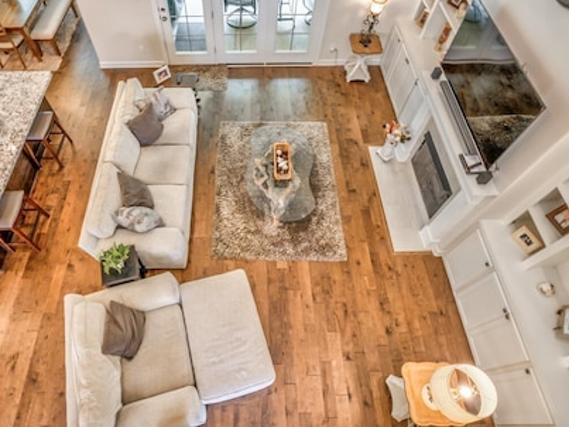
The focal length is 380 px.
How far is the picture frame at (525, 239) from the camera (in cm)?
285.1
